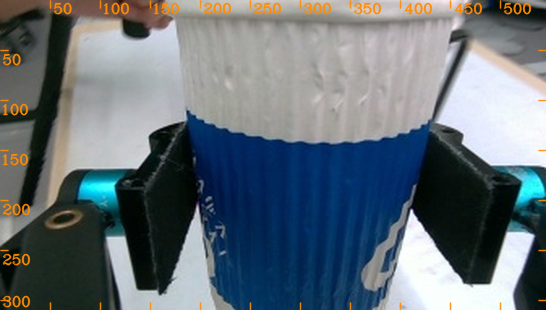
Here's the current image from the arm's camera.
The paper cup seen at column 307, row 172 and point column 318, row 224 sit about 1.2 cm from each other.
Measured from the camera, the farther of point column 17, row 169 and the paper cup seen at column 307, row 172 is point column 17, row 169.
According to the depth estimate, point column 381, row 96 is 6.2 cm from the camera.
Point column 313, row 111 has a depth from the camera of 6.0 cm.
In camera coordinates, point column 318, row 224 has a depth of 6.9 cm.
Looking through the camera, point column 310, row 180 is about 6.5 cm away.
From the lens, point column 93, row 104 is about 36.7 cm away.
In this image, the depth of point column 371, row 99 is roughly 6.1 cm.
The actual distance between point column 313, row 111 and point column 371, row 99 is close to 1.1 cm.
